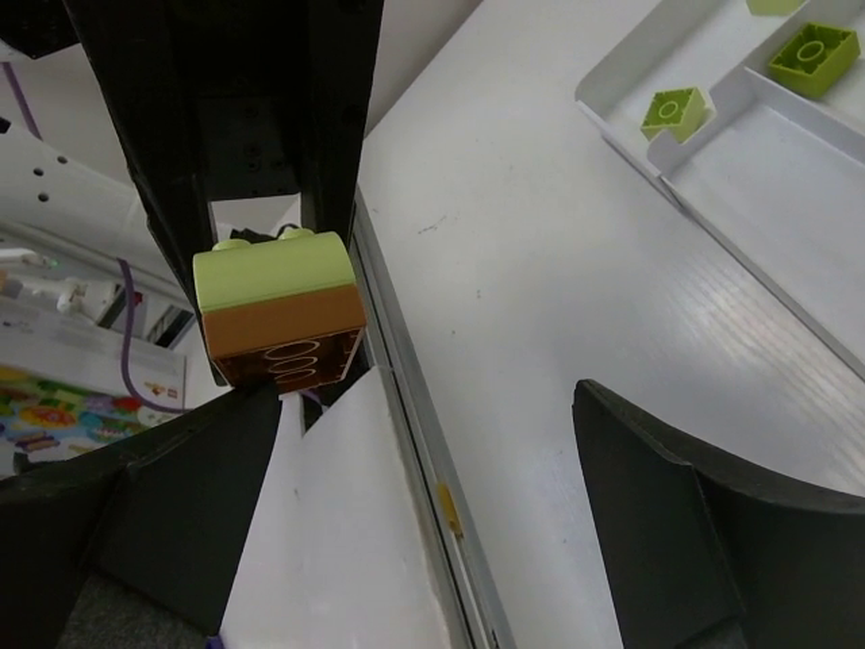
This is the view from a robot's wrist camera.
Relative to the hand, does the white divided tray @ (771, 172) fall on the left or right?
Right.
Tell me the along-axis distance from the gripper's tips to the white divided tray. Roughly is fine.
About 200 mm.
